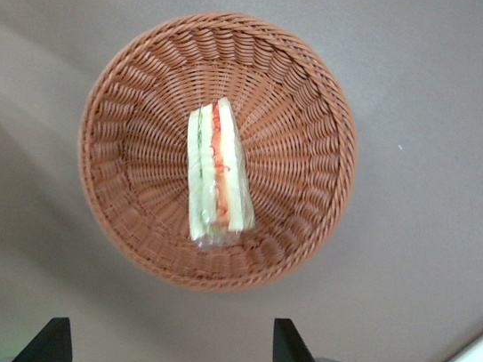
Prompt: L/R offset to the basket at pixel (119, 129) from the tips in millimetres? Count left as positive.
Response: +81

Prompt: The basket at pixel (119, 129): does the gripper go up or down in its camera picture to point straight at it?
Response: up

Prompt: how far in front of the tool tip is the basket at pixel (119, 129), along the approach
(Unit: millimetres)
Response: 262

